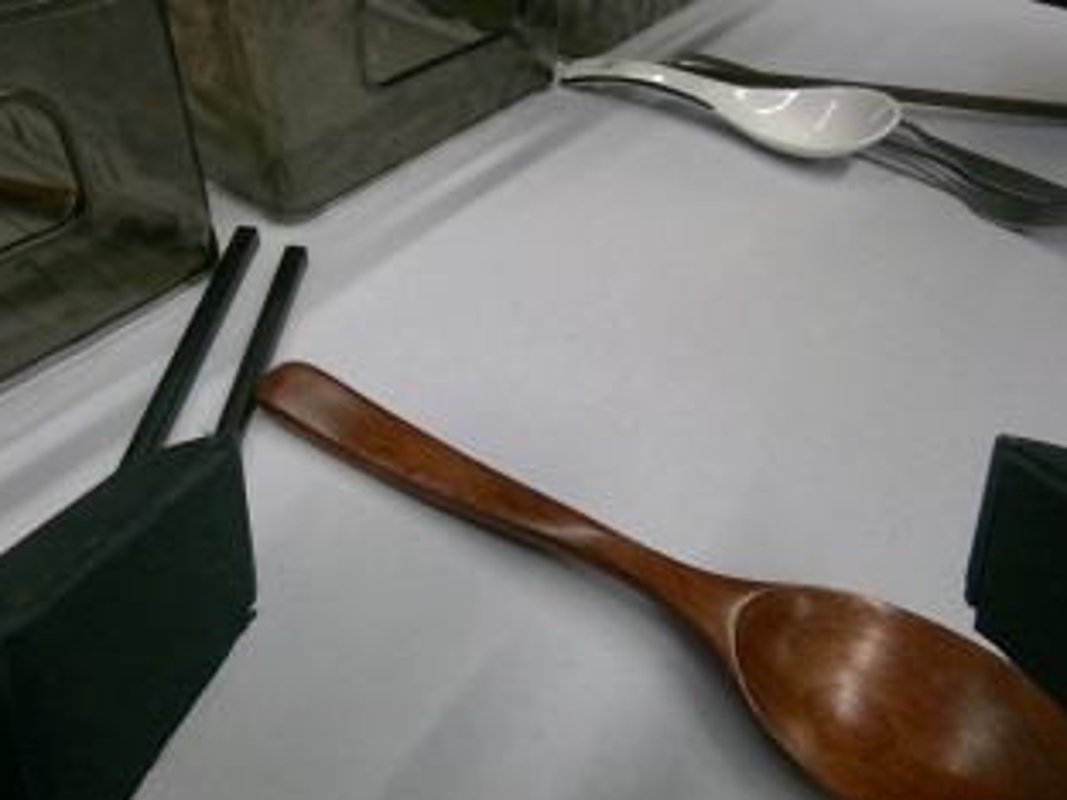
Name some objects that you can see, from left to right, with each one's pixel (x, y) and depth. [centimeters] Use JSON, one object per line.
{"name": "black chopstick", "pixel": [244, 244], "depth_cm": 21.2}
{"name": "black chopstick", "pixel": [288, 275], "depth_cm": 20.5}
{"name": "transparent gray plastic bin", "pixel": [295, 104], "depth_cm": 20.3}
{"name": "white spoon", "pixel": [846, 121], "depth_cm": 27.7}

